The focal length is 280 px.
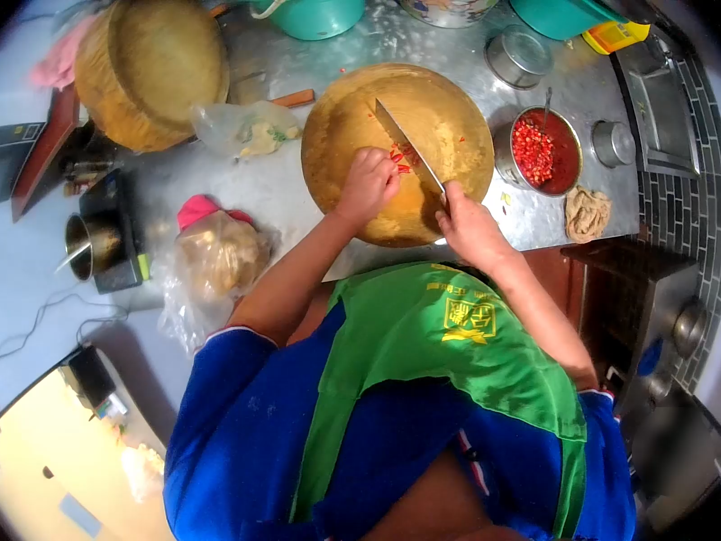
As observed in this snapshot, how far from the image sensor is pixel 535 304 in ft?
1.044

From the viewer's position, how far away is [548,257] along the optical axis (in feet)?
4.515

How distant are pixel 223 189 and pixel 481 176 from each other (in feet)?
1.859

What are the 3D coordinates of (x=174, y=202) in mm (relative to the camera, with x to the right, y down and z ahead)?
(-496, -186, 608)

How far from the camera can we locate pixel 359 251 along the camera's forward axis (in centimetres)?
61.7

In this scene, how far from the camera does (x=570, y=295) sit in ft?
4.791

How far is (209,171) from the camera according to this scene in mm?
573

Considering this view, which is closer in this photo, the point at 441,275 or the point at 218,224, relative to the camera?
the point at 441,275

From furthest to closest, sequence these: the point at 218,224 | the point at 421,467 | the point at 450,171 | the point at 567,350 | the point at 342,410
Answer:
1. the point at 218,224
2. the point at 450,171
3. the point at 567,350
4. the point at 342,410
5. the point at 421,467

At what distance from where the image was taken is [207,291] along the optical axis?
19.22 inches

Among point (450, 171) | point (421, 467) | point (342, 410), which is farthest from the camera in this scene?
point (450, 171)

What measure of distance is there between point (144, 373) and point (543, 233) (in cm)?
128.8

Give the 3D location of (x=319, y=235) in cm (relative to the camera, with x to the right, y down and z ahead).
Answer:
(-6.7, -5.7, 44.5)

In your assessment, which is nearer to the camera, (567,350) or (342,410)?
(342,410)

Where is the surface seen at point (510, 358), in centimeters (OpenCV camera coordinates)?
(13.4, 7.8, 21.4)

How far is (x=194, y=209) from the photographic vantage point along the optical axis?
54.8 cm

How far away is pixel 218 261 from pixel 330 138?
33.2 centimetres

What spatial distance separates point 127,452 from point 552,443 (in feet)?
4.694

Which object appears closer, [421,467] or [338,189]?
[421,467]

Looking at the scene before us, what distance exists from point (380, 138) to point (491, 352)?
1.341 feet

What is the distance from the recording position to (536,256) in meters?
1.372

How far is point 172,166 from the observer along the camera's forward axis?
0.570m

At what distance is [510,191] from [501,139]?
0.400ft
